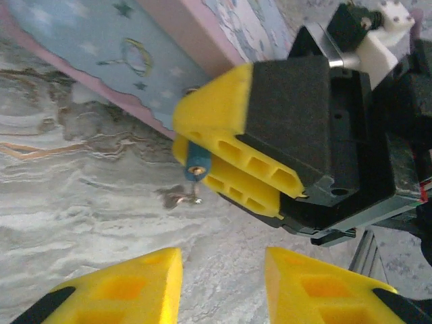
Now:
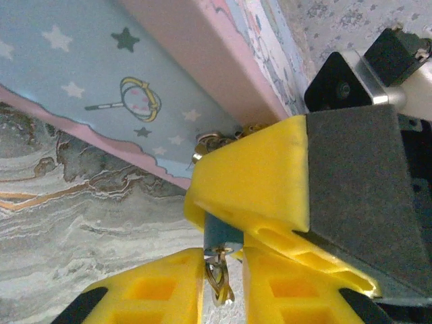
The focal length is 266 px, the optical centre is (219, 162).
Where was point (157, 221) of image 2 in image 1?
[149, 182]
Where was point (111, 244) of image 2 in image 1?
[105, 197]
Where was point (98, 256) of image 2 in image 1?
[94, 206]
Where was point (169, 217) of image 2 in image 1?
[160, 180]
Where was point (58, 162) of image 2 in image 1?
[58, 123]
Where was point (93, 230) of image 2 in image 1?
[90, 183]
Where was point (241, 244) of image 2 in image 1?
moved
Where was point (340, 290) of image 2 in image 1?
on the gripper
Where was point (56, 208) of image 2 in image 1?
[57, 162]
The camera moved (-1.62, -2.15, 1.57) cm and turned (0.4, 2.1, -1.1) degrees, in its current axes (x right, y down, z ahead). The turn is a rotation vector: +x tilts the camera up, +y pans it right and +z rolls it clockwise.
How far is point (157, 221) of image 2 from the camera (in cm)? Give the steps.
Same point in image 1: (149, 182)
Lens distortion: small
Corrected for the turn = (149, 182) rotated by (-0.4, -2.1, 1.1) degrees = (138, 183)
Parallax in y = 183 - 221 = -38 px
Pixels from centre = 183 - 162 = 21 px
Depth = (focal length × move down - pixels from centre × move ahead) / parallax = (266 × (-2.15) - 21 × 1.57) / (-38) = (-571.9 - 32.97) / (-38) = -604.87 / (-38) = 15.9 cm
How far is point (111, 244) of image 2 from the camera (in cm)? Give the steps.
Same point in image 1: (105, 197)
Lens distortion: small
Corrected for the turn = (105, 197) rotated by (-0.4, -2.1, 1.1) degrees = (92, 197)
Parallax in y = 197 - 244 = -47 px
Pixels from centre = 197 - 162 = 35 px
Depth = (focal length × move down - pixels from centre × move ahead) / parallax = (266 × (-2.15) - 35 × 1.57) / (-47) = (-571.9 - 54.95) / (-47) = -626.85 / (-47) = 13.3 cm
